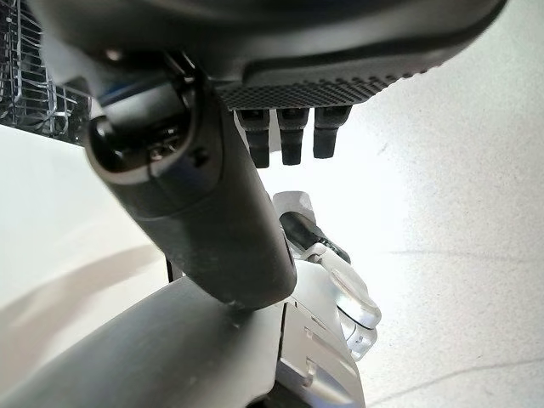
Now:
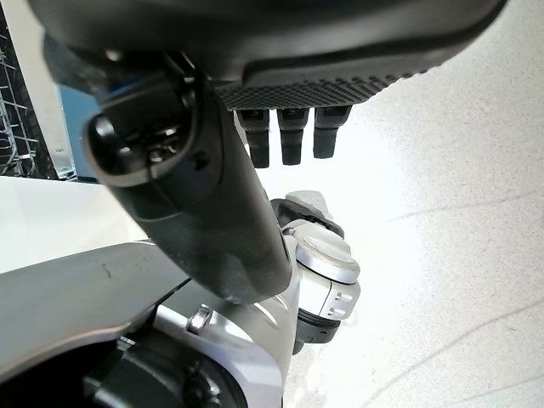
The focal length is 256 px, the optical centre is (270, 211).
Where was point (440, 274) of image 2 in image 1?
[434, 324]
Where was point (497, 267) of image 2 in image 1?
[489, 331]
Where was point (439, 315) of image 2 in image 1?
[423, 363]
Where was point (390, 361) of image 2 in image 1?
[365, 395]
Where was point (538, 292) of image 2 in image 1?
[521, 364]
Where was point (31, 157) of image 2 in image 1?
[66, 116]
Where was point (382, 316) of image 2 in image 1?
[369, 351]
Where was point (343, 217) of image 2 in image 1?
[355, 247]
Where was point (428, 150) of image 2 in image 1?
[453, 204]
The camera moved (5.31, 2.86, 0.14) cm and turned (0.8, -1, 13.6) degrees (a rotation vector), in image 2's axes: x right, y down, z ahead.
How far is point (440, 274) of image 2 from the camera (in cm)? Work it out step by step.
Same point in image 1: (434, 324)
Lens distortion: small
With the camera's turn undone = (434, 324) rotated by (-0.8, 1, -13.6) degrees = (464, 287)
Parallax in x = 464 − 440 = 24 px
Pixels from centre = 464 − 270 = 194 px
Depth = (focal length × move right − pixels from centre × move ahead) / parallax = (256 × 5.31 − 194 × 0.14) / 24 = (1359.36 − 27.16) / 24 = 1332.2 / 24 = 55.5 cm
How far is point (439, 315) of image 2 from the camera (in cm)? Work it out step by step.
Same point in image 1: (423, 363)
Lens distortion: small
With the camera's turn undone = (423, 363) rotated by (-0.8, 1, -13.6) degrees = (463, 328)
Parallax in x = 463 − 439 = 24 px
Pixels from centre = 463 − 270 = 193 px
Depth = (focal length × move right − pixels from centre × move ahead) / parallax = (256 × 5.31 − 193 × 0.14) / 24 = (1359.36 − 27.02) / 24 = 1332.34 / 24 = 55.5 cm
